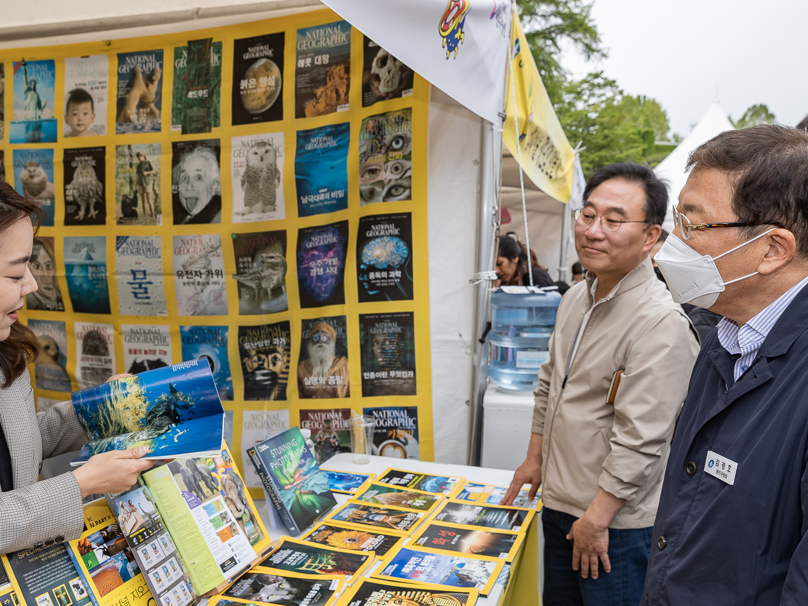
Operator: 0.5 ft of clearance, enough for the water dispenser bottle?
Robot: No
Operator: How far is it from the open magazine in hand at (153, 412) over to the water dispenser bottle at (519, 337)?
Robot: It's about 7.0 ft.
